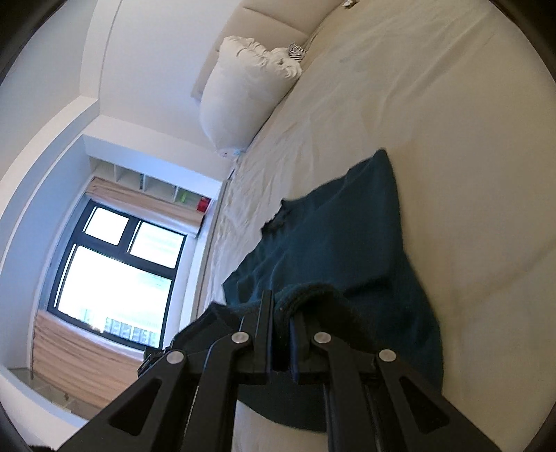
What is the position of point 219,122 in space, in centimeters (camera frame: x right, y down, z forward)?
(-32.7, -66.1, 104.3)

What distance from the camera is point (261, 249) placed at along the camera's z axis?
1.457 feet

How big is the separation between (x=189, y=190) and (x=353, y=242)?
227.3 centimetres

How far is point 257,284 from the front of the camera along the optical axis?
0.39 m

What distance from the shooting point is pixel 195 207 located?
249.6 cm

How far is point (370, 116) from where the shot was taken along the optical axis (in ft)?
0.90

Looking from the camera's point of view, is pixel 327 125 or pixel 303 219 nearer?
pixel 303 219

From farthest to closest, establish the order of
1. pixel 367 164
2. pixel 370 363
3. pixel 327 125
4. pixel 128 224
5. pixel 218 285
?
1. pixel 128 224
2. pixel 218 285
3. pixel 327 125
4. pixel 367 164
5. pixel 370 363

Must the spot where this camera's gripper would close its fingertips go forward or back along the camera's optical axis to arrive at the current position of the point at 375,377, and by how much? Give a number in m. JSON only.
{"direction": "back", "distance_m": 0.070}

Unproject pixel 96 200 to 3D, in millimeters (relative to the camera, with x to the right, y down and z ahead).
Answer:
(-2217, -496, 1891)

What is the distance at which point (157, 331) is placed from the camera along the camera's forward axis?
192.0 cm

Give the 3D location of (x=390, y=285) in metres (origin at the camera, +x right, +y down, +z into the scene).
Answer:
(0.096, 0.039, 0.162)

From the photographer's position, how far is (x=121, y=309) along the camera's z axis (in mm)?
1792

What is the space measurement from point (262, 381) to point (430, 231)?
0.584 ft

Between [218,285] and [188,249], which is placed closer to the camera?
[218,285]

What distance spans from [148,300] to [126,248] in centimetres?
67.9

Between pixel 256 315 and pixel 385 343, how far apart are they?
122 millimetres

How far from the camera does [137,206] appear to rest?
2108 mm

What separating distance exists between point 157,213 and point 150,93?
1.38 metres

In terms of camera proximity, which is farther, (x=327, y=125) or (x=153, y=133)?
(x=153, y=133)

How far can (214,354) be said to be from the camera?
0.07 meters

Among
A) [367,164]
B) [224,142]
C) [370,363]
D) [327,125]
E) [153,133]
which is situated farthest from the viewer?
[153,133]

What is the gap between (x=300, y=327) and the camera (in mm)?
87

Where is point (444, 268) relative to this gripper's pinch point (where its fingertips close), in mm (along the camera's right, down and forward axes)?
(133, -14, 4)

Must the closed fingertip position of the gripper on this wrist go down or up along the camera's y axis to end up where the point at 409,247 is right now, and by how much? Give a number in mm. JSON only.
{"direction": "up", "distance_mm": 30}

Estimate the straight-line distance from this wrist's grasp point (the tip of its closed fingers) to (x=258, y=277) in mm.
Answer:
274

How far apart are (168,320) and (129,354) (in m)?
0.63
